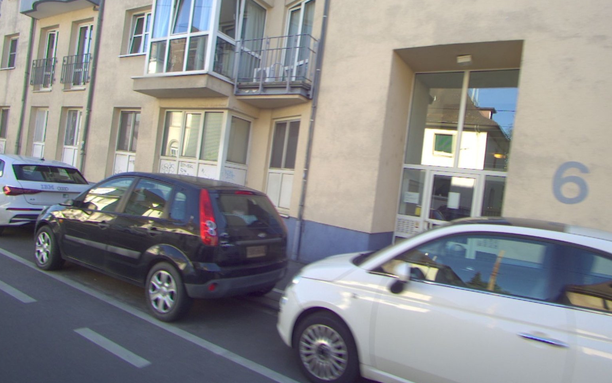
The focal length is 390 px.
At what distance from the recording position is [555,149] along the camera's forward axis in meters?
5.64

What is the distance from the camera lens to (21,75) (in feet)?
48.9

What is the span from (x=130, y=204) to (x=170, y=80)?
5.22 metres

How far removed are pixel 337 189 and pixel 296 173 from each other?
1.29m

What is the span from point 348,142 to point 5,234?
6753mm

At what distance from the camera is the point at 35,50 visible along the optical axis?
1440 centimetres

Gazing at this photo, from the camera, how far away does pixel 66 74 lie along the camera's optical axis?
1308 centimetres

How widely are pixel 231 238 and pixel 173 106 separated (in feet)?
22.7

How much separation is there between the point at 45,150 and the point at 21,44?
15.4ft

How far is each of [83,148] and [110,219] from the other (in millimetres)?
8693

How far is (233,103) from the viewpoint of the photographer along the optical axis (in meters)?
9.15

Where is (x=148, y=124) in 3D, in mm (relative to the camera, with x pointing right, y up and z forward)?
(-4142, 1713, 10526)

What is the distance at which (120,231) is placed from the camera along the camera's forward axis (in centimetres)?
453

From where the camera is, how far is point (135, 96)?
1094 cm

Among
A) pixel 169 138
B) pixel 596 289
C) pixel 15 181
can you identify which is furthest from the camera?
pixel 169 138

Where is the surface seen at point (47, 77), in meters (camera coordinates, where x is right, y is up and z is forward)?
(-8.78, 3.74, 13.68)

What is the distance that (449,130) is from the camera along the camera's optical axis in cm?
1183

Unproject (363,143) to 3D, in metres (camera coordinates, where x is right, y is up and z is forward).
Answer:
(1.08, 0.88, 7.32)

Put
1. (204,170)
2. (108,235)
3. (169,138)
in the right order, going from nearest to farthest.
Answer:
1. (108,235)
2. (204,170)
3. (169,138)

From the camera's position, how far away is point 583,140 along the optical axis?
551cm

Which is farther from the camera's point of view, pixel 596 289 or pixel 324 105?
pixel 324 105

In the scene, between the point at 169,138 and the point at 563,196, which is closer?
the point at 563,196

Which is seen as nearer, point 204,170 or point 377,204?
point 377,204
